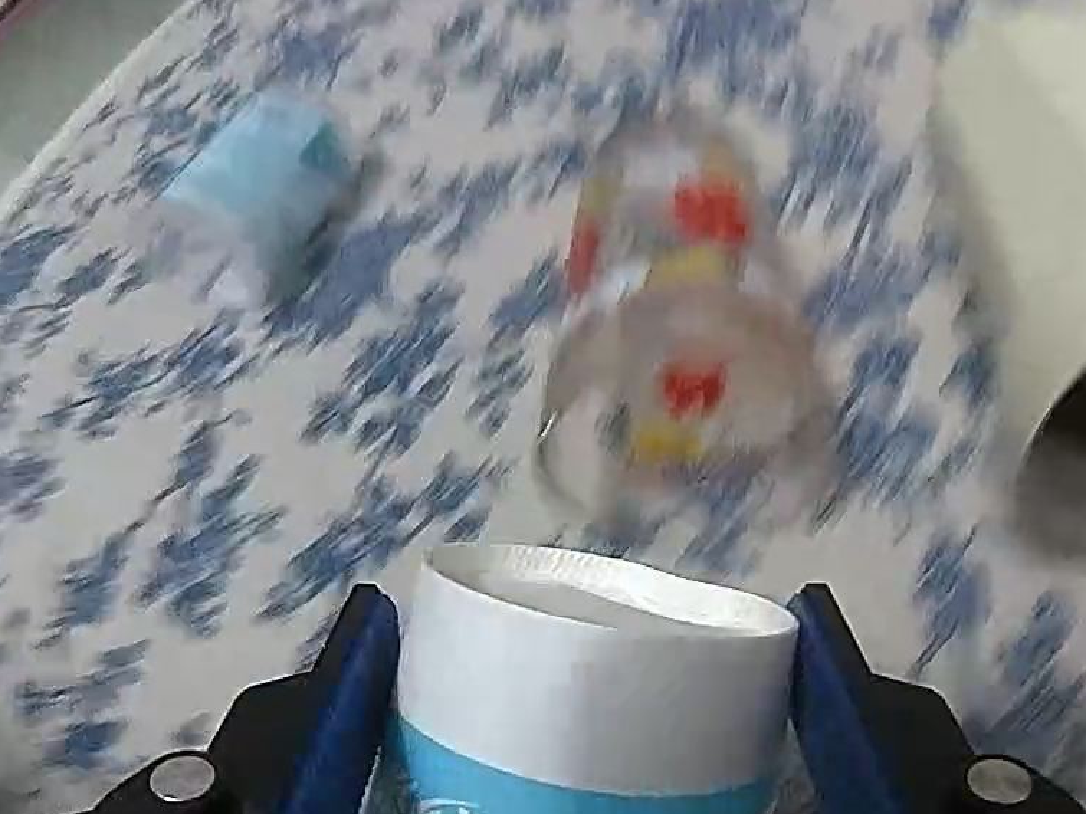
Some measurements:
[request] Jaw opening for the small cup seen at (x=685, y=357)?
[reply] 0.051 m
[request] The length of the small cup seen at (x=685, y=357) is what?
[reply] 0.101 m
